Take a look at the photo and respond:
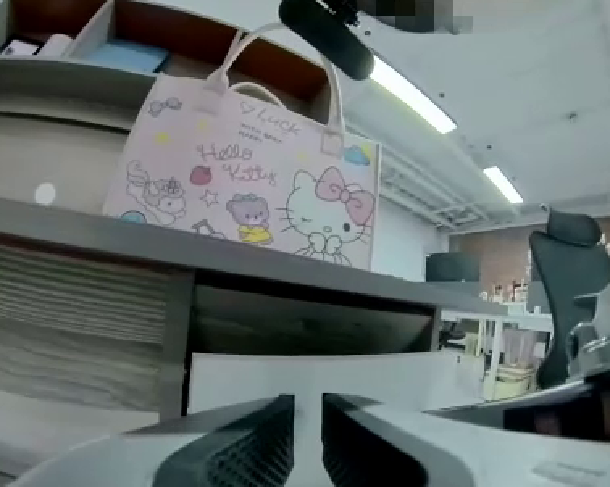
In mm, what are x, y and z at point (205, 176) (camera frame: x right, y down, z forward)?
(-120, -83, 284)

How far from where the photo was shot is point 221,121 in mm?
303

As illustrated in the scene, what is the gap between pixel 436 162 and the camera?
3491mm

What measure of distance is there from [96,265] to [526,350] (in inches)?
101.37

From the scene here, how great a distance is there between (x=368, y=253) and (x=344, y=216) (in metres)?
0.07

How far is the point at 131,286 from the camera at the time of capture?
0.10 m

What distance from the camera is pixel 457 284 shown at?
2126mm

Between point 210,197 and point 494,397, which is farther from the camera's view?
point 494,397

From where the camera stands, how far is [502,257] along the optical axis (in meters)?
4.16

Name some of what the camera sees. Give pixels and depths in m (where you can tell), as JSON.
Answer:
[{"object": "chair", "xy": [567, 271]}, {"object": "pale cartoon bag", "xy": [254, 199], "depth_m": 0.306}, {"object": "drawer", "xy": [254, 376], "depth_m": 0.101}, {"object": "shelf", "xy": [58, 45]}]

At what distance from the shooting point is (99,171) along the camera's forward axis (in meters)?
0.42

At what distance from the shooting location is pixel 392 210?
474.3cm

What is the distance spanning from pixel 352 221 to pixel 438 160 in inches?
153.42

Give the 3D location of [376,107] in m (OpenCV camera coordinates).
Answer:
(0.840, -1.661, 2.717)

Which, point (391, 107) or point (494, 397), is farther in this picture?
point (391, 107)

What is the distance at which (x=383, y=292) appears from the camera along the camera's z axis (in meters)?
0.12

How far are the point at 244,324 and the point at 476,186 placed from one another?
195.08 inches

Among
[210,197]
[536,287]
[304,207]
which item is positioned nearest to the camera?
[210,197]
